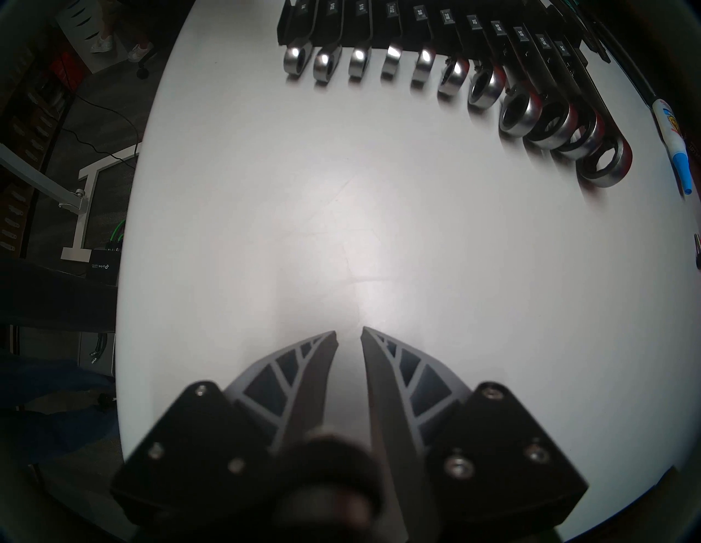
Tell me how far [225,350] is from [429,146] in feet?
0.48

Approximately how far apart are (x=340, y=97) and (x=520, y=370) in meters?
0.17

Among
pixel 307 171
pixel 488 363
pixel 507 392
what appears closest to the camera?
pixel 507 392

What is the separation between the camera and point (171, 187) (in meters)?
0.13

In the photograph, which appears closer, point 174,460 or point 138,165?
point 174,460

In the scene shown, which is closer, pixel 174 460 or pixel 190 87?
pixel 174 460

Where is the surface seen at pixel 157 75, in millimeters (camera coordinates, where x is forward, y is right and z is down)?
(1260, -1084, -1111)

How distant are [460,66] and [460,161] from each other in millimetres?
55

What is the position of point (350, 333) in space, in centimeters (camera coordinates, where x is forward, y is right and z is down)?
(11.7, 0.2, 2.8)

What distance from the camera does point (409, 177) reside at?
0.446ft

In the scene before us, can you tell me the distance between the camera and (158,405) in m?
0.11

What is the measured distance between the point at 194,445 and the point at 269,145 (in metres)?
0.14

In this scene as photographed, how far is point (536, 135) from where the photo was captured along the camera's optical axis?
134 millimetres

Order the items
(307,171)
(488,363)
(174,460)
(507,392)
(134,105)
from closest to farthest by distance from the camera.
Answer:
(174,460) → (507,392) → (488,363) → (307,171) → (134,105)

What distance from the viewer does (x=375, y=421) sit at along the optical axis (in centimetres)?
10.8

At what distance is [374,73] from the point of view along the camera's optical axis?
153 mm

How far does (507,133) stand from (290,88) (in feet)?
0.43

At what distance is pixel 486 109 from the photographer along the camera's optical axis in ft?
0.49

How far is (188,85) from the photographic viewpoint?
15.1cm

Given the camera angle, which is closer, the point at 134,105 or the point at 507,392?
the point at 507,392

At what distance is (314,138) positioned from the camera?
0.14 meters

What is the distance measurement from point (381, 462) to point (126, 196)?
1474 millimetres

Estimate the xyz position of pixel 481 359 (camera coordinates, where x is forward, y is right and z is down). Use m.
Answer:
(0.115, 0.061, 0.041)
